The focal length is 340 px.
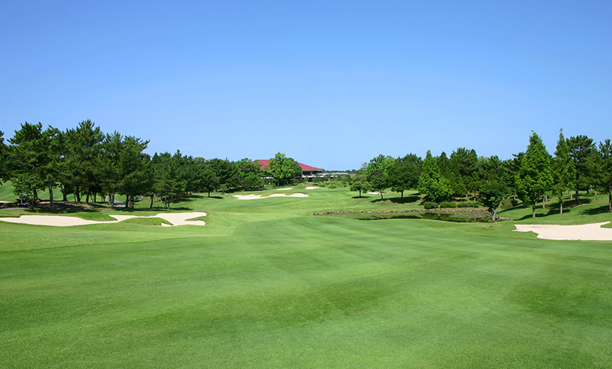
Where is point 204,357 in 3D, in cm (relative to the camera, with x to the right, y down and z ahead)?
(-187, 319, 627)

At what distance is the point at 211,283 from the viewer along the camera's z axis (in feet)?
37.1

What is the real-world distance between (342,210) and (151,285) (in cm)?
4546

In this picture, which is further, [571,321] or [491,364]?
[571,321]

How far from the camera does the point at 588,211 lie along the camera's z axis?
4234 cm

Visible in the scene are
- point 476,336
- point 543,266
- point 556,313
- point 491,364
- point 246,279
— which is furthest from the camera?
point 543,266

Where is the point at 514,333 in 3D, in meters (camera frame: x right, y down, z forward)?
(4.88, 3.49, 7.98)

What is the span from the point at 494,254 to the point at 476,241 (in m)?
6.49

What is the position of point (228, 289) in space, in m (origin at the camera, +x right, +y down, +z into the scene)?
(-2.42, 3.30, 10.68)

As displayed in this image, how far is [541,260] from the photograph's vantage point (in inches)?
645

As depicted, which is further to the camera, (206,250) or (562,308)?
(206,250)

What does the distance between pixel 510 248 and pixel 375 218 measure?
25672 millimetres

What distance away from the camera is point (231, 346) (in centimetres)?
679

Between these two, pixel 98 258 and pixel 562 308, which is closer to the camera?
pixel 562 308

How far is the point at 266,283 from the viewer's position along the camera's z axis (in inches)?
460

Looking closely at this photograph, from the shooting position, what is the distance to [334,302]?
390 inches

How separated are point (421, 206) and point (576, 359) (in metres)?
57.2

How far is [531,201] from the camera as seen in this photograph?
4259 cm

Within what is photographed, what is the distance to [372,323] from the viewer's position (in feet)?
27.7

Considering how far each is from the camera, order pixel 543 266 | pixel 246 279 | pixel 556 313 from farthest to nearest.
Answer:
pixel 543 266, pixel 246 279, pixel 556 313

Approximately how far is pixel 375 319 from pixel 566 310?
18.5 feet

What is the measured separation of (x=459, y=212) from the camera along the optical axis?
54.1 metres

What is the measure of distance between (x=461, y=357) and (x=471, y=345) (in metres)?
0.71
